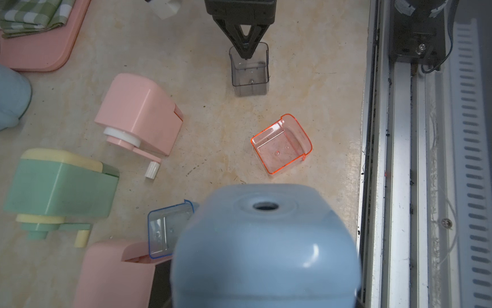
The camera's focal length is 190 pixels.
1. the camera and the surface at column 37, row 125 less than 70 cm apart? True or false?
True
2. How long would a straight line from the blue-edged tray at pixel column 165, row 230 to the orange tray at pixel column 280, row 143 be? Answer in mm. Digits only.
175
